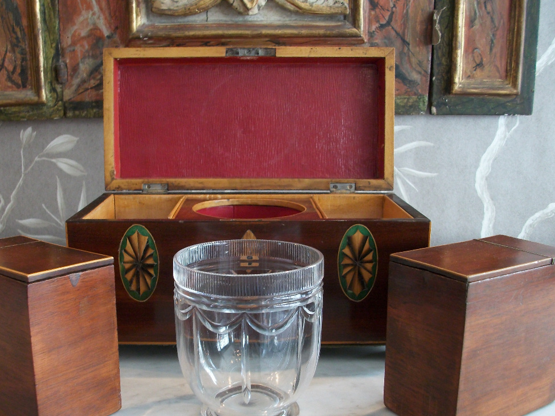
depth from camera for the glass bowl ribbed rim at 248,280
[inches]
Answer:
23.1 inches
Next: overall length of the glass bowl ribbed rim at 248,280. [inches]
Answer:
4.1 inches
